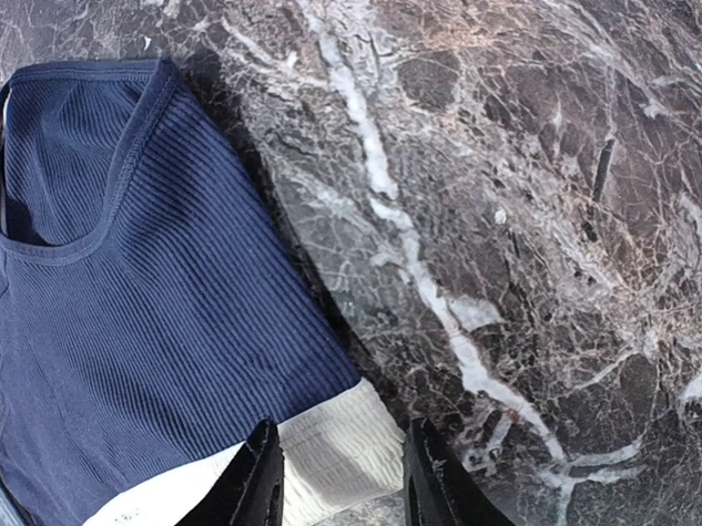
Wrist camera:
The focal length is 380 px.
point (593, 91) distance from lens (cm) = 7.6
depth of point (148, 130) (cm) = 9.7
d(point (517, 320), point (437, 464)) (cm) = 3.9
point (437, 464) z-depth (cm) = 7.3
